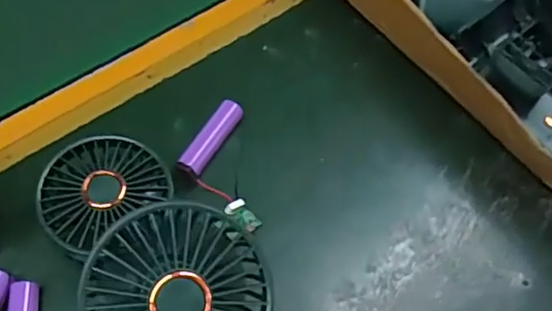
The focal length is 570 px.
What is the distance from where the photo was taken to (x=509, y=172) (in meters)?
0.455

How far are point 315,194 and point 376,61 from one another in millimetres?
139

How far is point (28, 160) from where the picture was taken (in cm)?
40.2

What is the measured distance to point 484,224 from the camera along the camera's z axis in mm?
429

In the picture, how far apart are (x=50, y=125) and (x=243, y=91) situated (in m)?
0.153

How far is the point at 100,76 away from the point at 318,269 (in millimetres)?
233

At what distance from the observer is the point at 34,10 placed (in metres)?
0.592

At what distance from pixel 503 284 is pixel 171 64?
298 millimetres

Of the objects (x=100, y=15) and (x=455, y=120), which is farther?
(x=100, y=15)

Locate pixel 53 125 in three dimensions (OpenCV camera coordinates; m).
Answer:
(-0.171, -0.024, 0.423)

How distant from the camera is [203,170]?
41.5 centimetres

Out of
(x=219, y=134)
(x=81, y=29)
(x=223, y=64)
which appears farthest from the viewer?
(x=81, y=29)

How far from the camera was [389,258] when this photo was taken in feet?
1.333

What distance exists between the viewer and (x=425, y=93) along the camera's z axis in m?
0.487

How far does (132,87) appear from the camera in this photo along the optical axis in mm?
452

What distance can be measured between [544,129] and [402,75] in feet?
0.375

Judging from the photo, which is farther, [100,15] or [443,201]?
[100,15]

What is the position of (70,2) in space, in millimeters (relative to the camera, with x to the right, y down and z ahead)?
(-221, -165, 603)

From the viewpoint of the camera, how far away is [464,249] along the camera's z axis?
16.36 inches

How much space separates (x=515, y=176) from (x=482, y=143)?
0.035 m

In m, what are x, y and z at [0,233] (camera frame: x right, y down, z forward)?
(-0.192, 0.054, 0.377)

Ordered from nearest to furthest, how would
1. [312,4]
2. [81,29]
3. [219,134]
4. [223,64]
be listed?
[219,134] < [223,64] < [312,4] < [81,29]

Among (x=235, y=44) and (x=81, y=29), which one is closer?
(x=235, y=44)
